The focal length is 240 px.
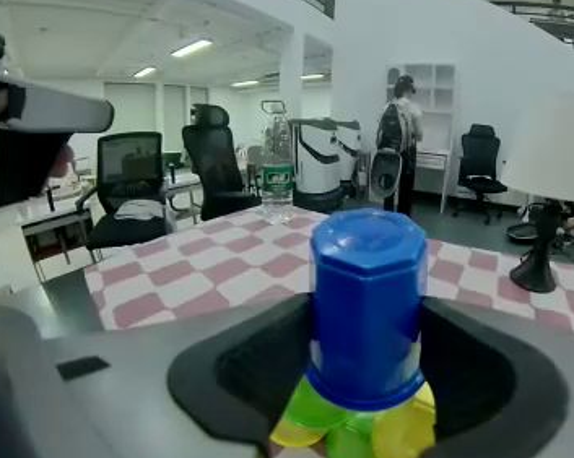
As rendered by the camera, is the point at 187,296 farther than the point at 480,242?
No

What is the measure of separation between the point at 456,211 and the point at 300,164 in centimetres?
195.7

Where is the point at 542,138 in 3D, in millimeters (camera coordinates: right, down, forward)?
(376, -123, 222)

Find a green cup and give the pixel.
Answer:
(348, 444)

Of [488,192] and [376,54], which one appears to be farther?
[376,54]

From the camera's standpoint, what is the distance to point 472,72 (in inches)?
80.71

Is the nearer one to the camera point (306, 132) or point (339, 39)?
point (306, 132)

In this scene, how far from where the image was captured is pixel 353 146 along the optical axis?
3.212m

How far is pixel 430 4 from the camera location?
6.633 ft

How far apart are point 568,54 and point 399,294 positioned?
3.963m

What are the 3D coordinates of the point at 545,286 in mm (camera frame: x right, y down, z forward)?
(458, 138, 299)

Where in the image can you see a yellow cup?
(410, 431)

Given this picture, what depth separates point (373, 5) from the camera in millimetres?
2542

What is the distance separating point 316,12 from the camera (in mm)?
2761

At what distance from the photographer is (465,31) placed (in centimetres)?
189.1

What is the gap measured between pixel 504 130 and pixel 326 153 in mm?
2314

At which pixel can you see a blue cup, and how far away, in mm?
[368, 301], 74 mm

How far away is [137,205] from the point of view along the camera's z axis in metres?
1.728

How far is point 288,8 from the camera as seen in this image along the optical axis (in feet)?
8.086

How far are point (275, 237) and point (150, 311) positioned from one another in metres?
0.328
